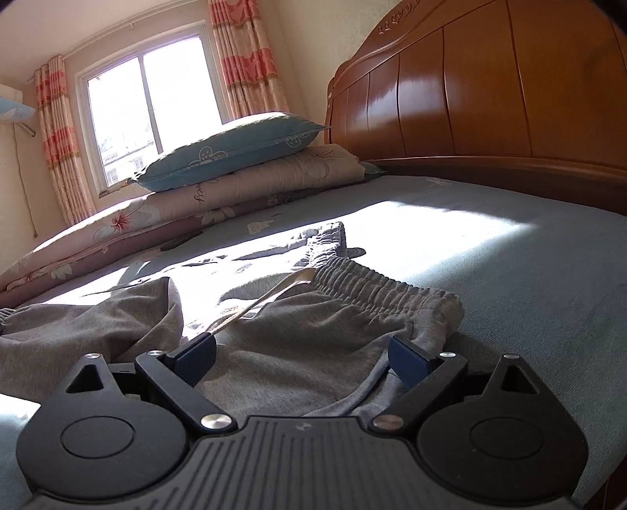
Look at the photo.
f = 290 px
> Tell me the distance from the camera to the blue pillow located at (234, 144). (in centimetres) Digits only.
91.6
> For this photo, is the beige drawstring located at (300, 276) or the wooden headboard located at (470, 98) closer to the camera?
beige drawstring
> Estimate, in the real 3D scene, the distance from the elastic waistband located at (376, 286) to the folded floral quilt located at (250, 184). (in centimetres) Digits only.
83.4
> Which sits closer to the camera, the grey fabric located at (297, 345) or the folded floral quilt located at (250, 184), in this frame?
grey fabric
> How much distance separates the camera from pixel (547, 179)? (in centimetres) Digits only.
38.0
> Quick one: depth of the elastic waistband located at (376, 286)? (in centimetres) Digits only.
21.7
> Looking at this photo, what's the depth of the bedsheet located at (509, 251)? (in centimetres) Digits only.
26.3
